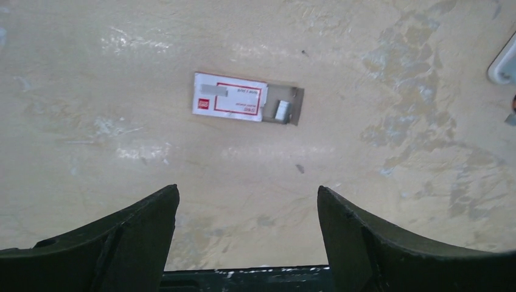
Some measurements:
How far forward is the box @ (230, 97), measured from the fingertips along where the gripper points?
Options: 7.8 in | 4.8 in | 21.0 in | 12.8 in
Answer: 4.8 in
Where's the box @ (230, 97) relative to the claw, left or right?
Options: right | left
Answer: left
